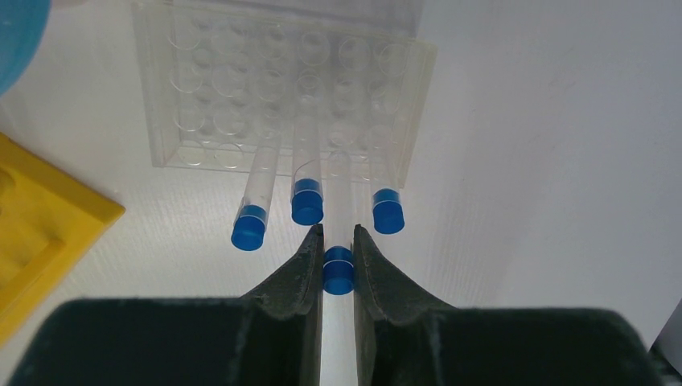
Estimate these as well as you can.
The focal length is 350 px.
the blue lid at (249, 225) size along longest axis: 0.019 m
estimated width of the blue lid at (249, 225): 0.012 m
